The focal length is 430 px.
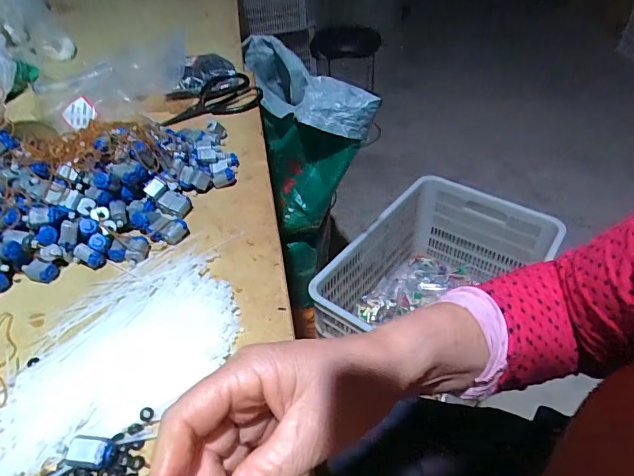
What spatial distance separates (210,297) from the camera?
40.0 centimetres

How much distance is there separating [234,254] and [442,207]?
0.970m

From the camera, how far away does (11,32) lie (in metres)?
0.994

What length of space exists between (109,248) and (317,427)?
34.4 centimetres

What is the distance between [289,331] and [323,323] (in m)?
0.640

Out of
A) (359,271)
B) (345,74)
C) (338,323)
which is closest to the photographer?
(338,323)

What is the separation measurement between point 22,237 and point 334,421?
0.410m

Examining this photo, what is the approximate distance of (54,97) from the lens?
2.257ft

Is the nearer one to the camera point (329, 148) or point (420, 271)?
point (329, 148)

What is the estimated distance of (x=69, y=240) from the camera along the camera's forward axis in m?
0.434

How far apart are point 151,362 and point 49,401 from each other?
0.077 m

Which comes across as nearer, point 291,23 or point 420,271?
point 420,271

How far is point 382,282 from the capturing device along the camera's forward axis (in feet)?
4.277

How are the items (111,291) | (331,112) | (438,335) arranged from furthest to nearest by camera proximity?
1. (331,112)
2. (111,291)
3. (438,335)

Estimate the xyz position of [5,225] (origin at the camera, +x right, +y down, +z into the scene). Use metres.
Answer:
(-0.330, -0.013, 0.453)

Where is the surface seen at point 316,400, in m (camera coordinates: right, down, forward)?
(0.000, 0.076, 0.201)

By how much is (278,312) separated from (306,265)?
58.8 cm

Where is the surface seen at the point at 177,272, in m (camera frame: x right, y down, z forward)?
(-0.142, 0.035, 0.434)

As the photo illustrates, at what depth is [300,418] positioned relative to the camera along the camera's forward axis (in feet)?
0.652

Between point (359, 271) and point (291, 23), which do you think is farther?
point (291, 23)

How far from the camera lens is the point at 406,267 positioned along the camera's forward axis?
53.50 inches

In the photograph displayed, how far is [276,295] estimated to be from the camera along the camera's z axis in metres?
0.407

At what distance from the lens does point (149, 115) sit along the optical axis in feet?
2.297
